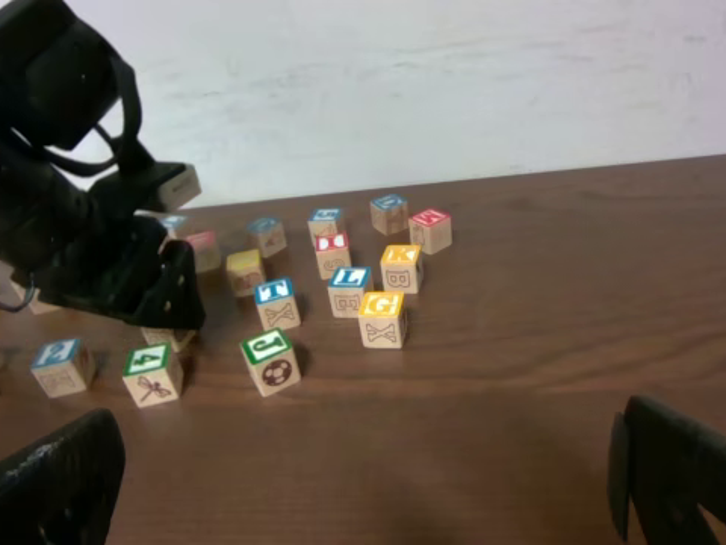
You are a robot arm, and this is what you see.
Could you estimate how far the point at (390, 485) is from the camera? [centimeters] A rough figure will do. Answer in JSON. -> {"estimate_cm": 27}
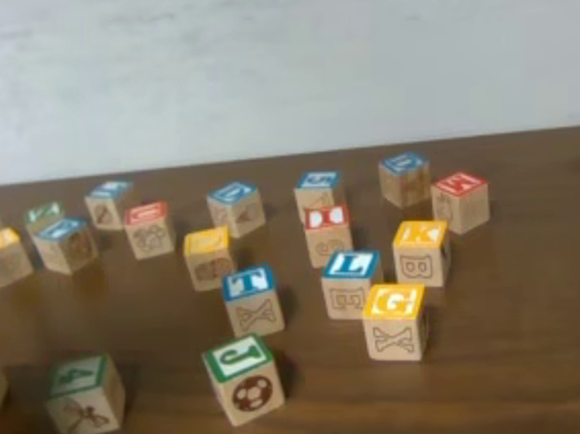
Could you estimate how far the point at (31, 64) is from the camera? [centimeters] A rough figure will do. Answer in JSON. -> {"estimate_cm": 64}
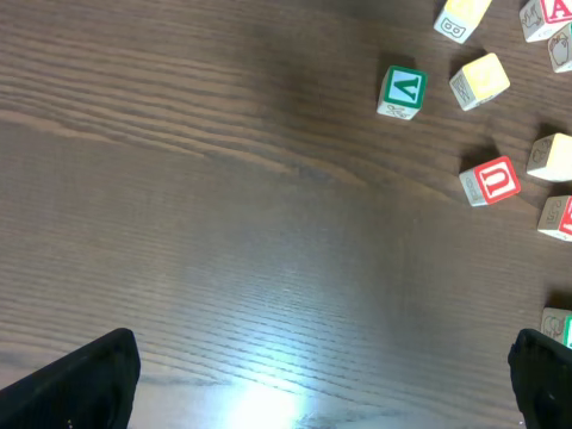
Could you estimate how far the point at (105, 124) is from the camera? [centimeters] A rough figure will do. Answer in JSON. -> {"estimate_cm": 34}
